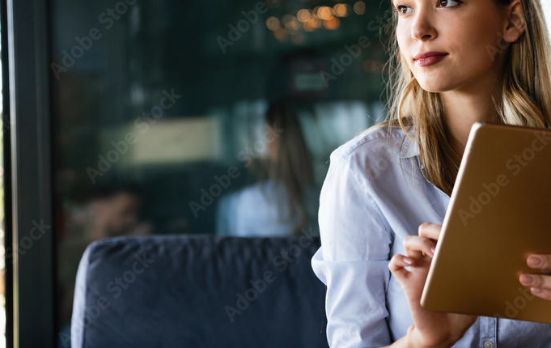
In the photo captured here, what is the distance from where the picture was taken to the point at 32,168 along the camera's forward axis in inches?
72.2

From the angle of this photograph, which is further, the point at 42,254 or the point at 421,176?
the point at 42,254

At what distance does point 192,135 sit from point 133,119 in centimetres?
18

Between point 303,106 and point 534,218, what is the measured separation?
137 centimetres

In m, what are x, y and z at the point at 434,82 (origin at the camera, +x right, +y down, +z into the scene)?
(0.29, -0.17, 1.12)

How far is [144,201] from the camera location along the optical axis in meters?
1.96

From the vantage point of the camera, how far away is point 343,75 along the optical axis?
2065 mm

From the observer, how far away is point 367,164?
3.80ft

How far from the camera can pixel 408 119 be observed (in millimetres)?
1301

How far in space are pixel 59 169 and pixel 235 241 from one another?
64 centimetres

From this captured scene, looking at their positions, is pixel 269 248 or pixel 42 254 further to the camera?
pixel 42 254

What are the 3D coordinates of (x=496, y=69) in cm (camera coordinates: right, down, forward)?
(45, -21, 124)

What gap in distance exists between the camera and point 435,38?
3.62 ft

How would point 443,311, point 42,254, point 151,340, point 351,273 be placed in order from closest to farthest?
1. point 443,311
2. point 351,273
3. point 151,340
4. point 42,254

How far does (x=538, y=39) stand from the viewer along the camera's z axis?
1.23 m

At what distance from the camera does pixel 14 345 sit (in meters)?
1.87

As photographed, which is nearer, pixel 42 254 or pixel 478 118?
pixel 478 118

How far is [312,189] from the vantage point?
6.74 ft

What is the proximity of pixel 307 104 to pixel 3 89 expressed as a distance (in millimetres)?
908

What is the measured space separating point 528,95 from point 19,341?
4.92 ft

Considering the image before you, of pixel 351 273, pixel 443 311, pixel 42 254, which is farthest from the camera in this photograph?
pixel 42 254

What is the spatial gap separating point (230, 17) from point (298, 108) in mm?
366

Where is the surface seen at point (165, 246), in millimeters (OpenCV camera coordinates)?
(-268, 176, 1552)
